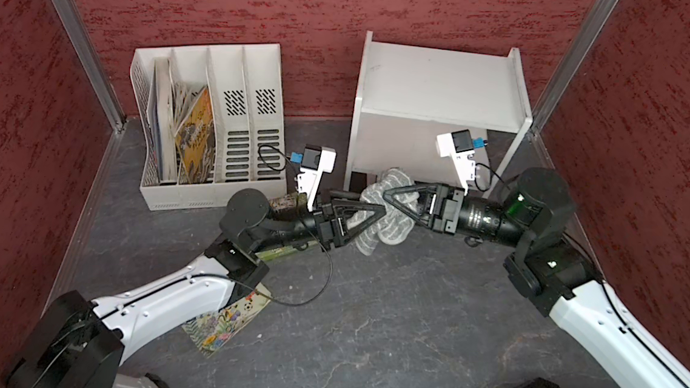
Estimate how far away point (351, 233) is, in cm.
62.7
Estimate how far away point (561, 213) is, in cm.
50.4
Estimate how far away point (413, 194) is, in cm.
62.6
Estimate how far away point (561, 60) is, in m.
1.11
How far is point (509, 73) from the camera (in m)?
0.84
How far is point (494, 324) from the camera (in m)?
0.88
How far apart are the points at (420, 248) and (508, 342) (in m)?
0.25
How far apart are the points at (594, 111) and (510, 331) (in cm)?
55.9
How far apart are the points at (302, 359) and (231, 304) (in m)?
0.30
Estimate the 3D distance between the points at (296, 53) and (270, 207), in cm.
61.6
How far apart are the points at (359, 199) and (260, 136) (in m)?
0.59
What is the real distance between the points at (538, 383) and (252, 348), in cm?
49.4
